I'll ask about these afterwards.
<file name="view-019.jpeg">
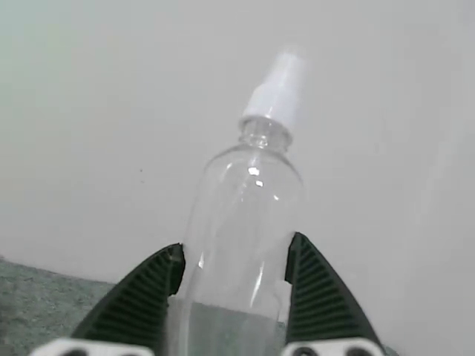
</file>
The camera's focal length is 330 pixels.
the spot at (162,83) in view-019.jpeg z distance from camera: 34.5cm
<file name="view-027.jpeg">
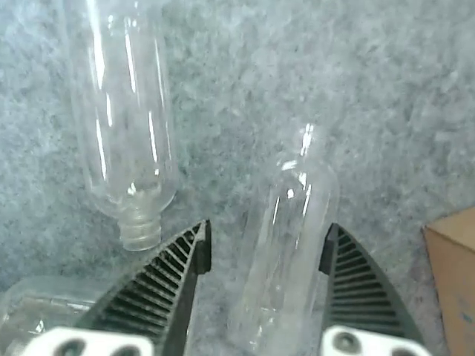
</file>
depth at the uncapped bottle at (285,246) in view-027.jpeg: 19.3cm
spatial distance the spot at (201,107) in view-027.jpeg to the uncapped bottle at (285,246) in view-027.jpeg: 9.1cm
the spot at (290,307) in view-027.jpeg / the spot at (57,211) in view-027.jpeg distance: 14.1cm
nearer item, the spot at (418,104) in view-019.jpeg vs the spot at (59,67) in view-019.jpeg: the spot at (59,67) in view-019.jpeg
